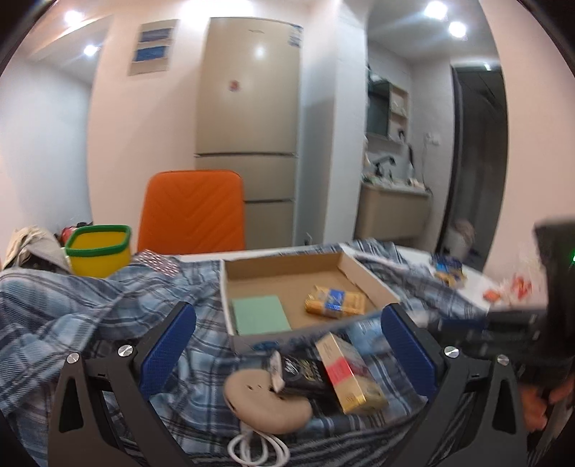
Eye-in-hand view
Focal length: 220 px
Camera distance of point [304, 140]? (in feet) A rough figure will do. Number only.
5
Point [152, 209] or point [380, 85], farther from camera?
point [380, 85]
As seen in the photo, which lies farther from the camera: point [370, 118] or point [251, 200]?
point [370, 118]
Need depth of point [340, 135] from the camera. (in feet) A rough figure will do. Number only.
4
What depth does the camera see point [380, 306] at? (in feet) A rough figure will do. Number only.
1
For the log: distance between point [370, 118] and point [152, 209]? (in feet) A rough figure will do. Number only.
6
